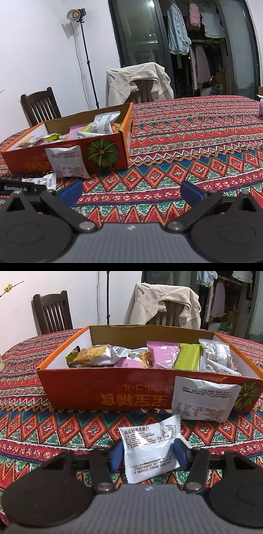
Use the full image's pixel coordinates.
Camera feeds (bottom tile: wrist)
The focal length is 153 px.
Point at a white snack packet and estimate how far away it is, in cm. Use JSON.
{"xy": [151, 451], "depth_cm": 13.6}
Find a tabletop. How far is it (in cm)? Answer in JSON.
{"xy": [49, 430], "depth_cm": 17.0}
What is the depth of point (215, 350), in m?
0.234
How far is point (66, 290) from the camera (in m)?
0.765
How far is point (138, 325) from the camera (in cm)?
32.7
